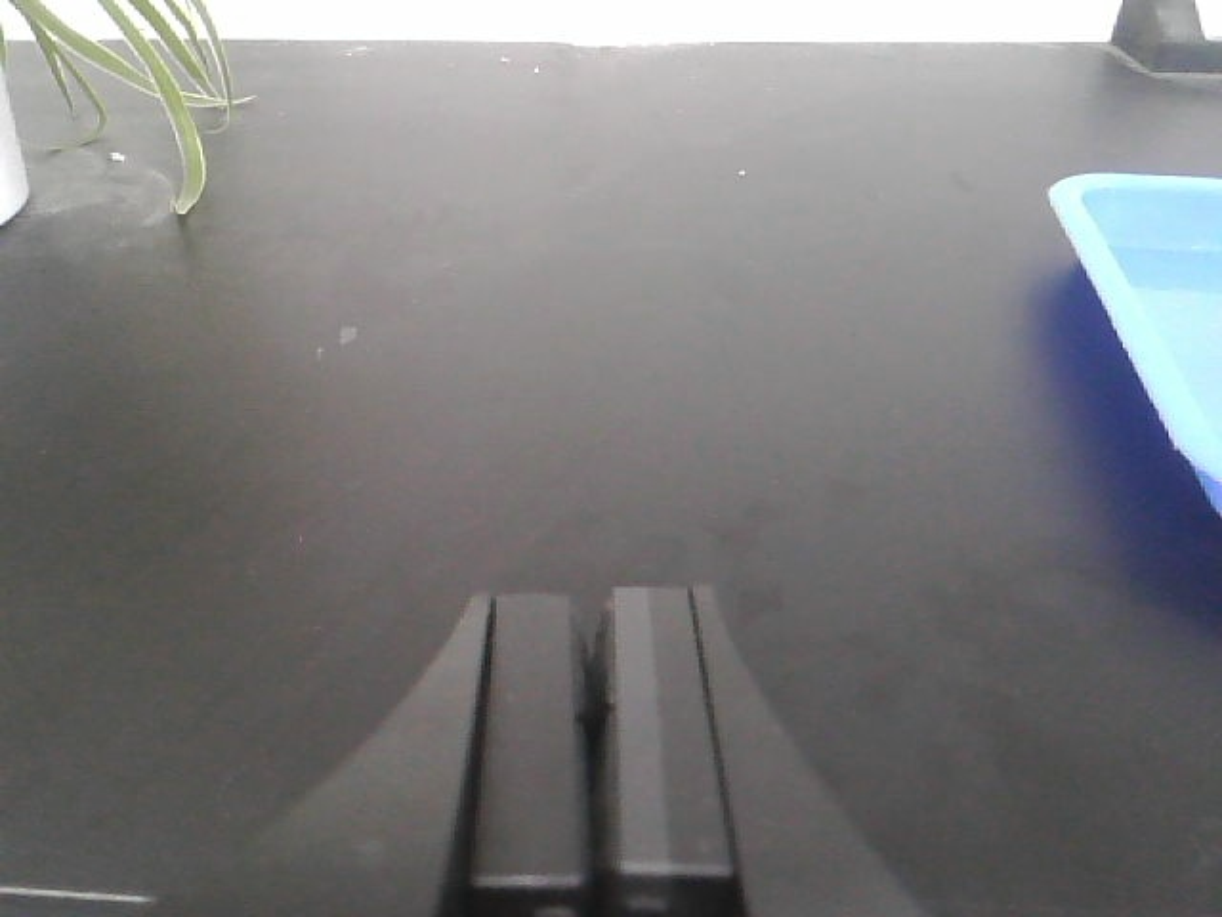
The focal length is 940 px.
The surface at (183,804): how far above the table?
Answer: 0.0 centimetres.
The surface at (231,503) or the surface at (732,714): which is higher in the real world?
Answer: The surface at (732,714).
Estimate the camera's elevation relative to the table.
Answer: 22.4 centimetres.
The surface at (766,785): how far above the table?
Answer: 15.1 centimetres.
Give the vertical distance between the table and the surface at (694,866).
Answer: 15.3 centimetres.
